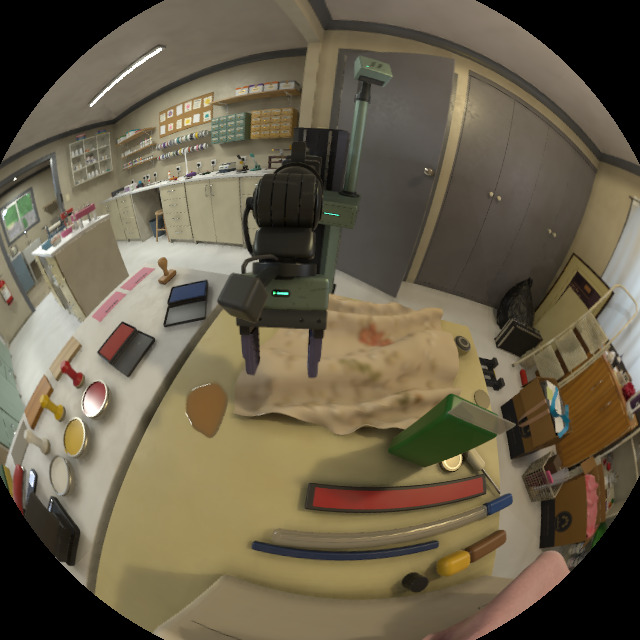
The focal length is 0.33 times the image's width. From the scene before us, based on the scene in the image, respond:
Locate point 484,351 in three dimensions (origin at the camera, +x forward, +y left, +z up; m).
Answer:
(1.439, -1.402, -0.268)

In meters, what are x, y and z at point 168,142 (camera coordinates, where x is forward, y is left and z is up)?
(1.669, 2.069, 2.424)

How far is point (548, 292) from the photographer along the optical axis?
4.562 ft

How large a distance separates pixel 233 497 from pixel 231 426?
0.369ft

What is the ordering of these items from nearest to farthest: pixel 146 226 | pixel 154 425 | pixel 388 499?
pixel 388 499 < pixel 154 425 < pixel 146 226

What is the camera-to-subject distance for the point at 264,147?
1.839m

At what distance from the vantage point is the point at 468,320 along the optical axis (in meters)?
1.710

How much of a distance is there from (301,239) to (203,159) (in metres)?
3.100

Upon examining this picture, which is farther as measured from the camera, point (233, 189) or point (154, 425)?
point (233, 189)

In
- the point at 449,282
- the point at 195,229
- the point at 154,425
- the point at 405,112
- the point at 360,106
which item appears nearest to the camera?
the point at 154,425

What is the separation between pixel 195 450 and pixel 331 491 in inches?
8.15

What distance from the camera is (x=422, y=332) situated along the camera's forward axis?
418 millimetres

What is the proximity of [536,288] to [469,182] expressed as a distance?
1.544 meters

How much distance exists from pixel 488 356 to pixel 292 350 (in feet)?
5.907

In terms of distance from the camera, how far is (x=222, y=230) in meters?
2.094

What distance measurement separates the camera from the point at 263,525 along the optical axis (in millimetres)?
183

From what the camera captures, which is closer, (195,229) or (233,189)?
(233,189)

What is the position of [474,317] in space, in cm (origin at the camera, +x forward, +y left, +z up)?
(175.6, -154.2, 2.5)

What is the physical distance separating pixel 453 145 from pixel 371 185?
82.2cm

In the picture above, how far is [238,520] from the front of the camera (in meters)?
0.182

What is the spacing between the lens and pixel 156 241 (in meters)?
2.392

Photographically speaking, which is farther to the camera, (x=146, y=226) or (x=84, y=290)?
(x=146, y=226)

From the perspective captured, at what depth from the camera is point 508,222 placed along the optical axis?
1295mm
